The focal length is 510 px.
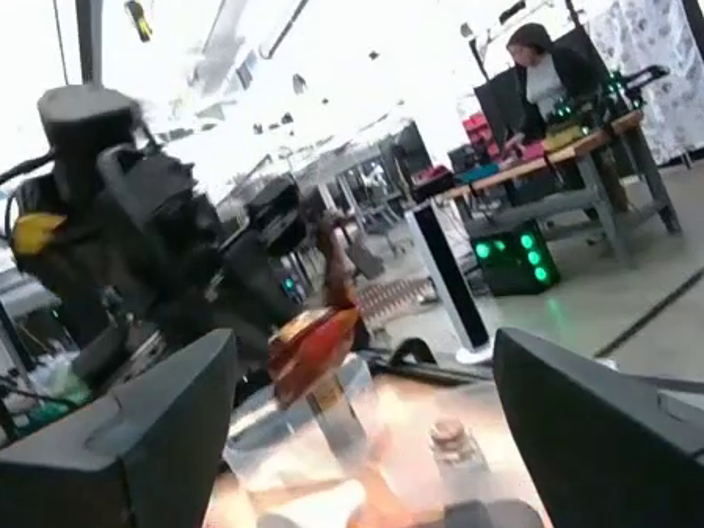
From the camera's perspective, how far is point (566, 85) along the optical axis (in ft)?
13.051

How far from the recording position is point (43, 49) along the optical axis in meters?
3.828

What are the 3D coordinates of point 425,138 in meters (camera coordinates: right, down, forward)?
(0.657, -1.135, 4.661)

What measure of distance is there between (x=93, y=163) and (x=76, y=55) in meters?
4.410

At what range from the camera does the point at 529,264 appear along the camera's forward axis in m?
3.885

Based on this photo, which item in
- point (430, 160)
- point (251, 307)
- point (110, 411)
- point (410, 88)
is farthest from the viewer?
point (410, 88)

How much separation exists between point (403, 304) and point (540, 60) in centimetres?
235.0

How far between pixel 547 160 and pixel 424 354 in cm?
321.5

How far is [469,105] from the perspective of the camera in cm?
455.6

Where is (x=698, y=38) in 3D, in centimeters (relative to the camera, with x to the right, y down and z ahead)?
(311.5, -203.7, 477.3)

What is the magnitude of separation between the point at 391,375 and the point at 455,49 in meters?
4.842

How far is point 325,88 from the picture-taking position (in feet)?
17.498

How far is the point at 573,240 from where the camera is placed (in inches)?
180.93

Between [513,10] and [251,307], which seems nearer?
[251,307]

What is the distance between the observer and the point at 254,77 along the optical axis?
17.557 ft

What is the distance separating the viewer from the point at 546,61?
13.148ft

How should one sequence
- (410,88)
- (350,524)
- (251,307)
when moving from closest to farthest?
(251,307) < (350,524) < (410,88)

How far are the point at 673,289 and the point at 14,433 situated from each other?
3.366 m

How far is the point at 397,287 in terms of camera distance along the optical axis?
4.975m

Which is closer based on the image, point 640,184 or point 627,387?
point 627,387

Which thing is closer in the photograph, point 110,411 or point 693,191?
point 110,411

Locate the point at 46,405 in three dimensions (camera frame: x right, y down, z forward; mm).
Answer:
(-1308, 604, 2076)

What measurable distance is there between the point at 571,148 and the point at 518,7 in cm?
195.5
